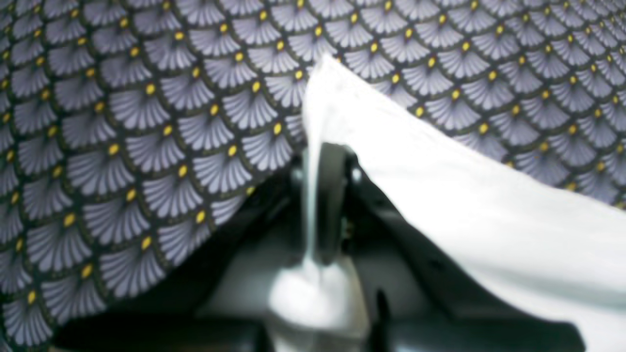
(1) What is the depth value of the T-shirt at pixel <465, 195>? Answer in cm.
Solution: 14 centimeters
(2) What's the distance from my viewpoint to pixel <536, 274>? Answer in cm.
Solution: 13 centimeters
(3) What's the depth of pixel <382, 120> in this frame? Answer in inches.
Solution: 6 inches
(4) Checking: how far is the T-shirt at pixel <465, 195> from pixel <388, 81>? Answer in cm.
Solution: 8 centimeters
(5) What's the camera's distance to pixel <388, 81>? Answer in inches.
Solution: 7 inches
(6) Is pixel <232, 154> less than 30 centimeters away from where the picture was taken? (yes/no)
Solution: Yes
